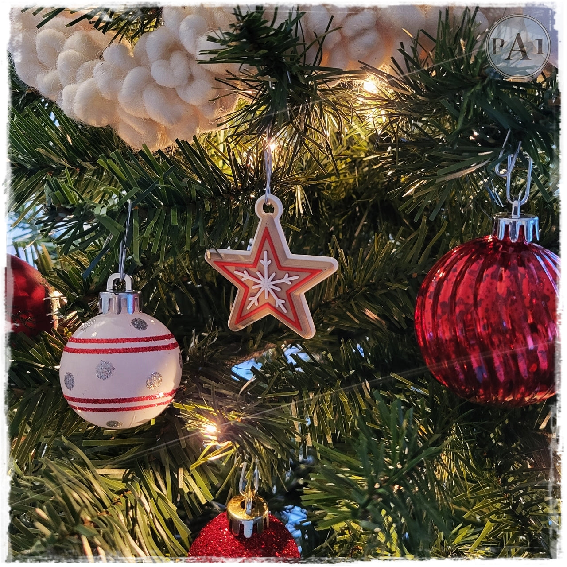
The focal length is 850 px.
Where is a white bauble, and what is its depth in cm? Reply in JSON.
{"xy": [121, 364], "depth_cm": 41.4}
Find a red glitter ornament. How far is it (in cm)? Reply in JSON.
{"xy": [493, 317], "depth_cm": 38.7}
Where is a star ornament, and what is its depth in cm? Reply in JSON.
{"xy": [271, 275], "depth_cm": 44.6}
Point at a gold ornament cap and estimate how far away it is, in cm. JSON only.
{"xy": [248, 514], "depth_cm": 43.2}
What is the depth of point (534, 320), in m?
0.386
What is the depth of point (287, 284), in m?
0.444
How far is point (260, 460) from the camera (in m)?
0.429
